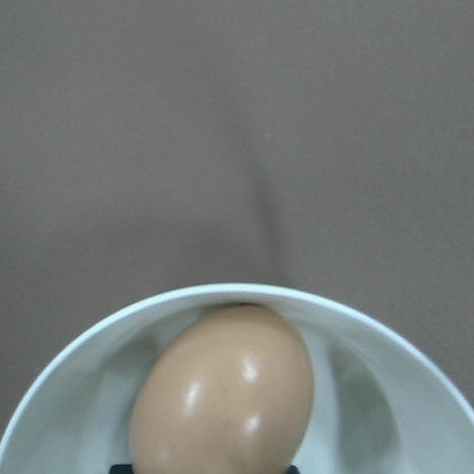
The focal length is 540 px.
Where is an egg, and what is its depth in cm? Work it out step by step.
Location: (223, 405)
Edge pixels: (140, 390), (313, 390)
Apparent span = 313 - 140 = 173 px
Real span ≈ 4.5 cm
Depth = focal length × real span / apparent span = 540 × 4.5 / 173 = 14.0 cm
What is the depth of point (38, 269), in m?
0.176
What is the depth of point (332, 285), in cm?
16.6
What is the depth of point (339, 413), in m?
0.161
